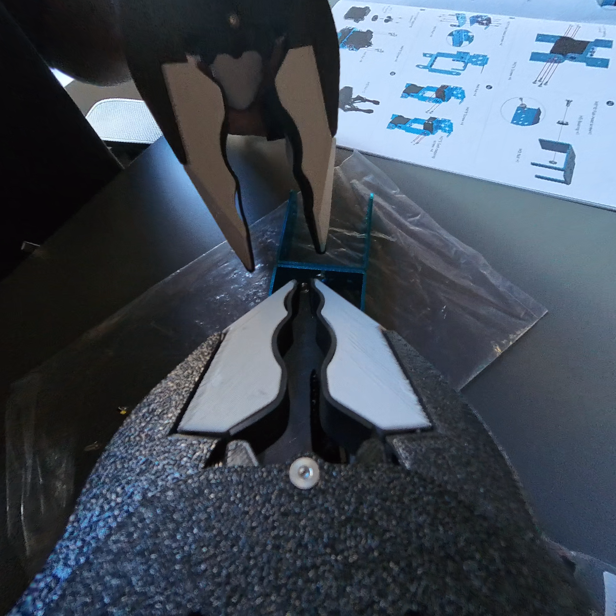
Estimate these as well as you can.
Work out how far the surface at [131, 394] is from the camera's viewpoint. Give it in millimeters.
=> approximately 164 mm
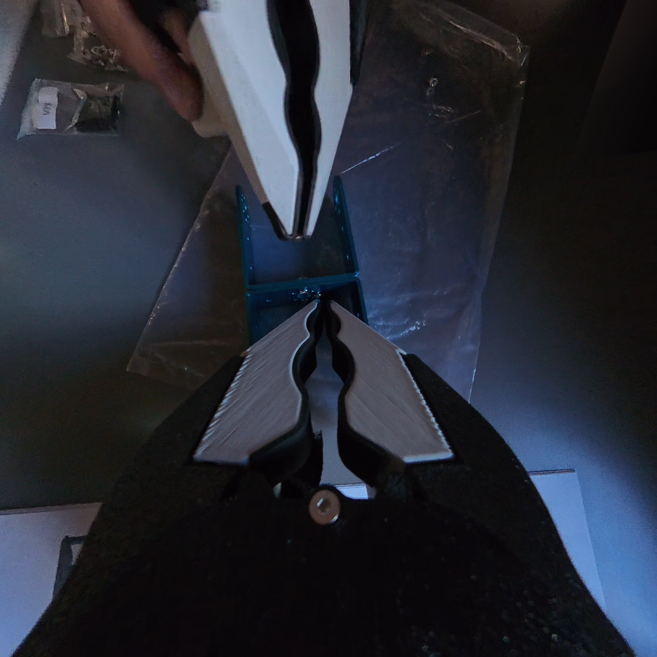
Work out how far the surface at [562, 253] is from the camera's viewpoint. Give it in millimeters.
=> approximately 171 mm
